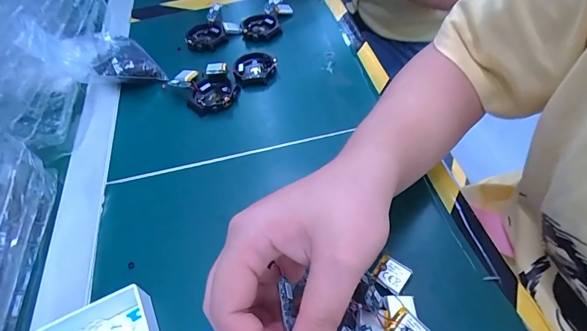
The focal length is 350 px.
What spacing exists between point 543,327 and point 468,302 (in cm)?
4.4

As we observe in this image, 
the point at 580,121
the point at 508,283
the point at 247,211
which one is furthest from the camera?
the point at 508,283

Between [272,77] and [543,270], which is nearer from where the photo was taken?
[543,270]

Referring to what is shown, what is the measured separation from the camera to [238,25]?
1.512ft

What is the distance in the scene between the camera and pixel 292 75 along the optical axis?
16.05 inches

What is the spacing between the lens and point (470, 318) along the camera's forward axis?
230 millimetres

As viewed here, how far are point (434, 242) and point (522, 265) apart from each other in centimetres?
10.2

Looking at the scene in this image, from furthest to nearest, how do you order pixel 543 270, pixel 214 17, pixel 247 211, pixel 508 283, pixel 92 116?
1. pixel 214 17
2. pixel 92 116
3. pixel 543 270
4. pixel 508 283
5. pixel 247 211

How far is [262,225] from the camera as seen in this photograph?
0.548 feet

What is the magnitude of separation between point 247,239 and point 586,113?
0.218m

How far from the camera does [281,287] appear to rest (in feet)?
0.567

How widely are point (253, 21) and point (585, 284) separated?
434 millimetres

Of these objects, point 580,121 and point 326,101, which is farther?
point 326,101

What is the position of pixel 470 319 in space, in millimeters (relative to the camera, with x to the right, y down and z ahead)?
(116, 101, 230)

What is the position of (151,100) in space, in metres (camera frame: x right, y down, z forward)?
(-0.165, -0.075, 0.405)

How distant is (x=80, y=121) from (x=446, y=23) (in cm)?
36.1

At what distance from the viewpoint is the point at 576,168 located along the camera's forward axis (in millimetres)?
221

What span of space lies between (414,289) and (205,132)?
262 millimetres

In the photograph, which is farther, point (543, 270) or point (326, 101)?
point (326, 101)

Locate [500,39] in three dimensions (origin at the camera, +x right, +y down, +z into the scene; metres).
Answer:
(0.151, -0.092, 0.255)

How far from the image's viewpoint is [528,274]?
290 millimetres

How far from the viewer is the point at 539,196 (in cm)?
26.4

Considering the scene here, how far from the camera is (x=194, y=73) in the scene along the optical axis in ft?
1.311
